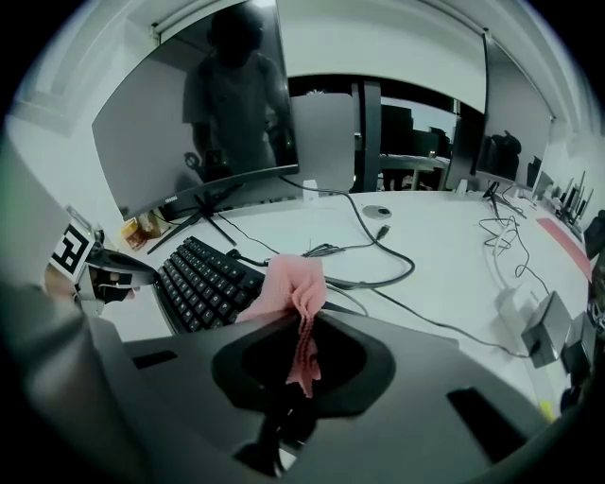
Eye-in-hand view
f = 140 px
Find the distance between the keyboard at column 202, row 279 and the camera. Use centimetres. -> I'd say 16.8 centimetres.
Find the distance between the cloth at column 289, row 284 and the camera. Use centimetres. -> I'd say 11.5 centimetres.
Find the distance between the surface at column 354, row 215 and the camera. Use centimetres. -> I'd say 30.5 centimetres.
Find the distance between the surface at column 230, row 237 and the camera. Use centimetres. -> I'd say 28.1 centimetres.
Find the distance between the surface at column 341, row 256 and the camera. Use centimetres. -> I'd say 21.2 centimetres.
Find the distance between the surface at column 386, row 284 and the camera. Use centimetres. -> I'd say 14.1 centimetres.
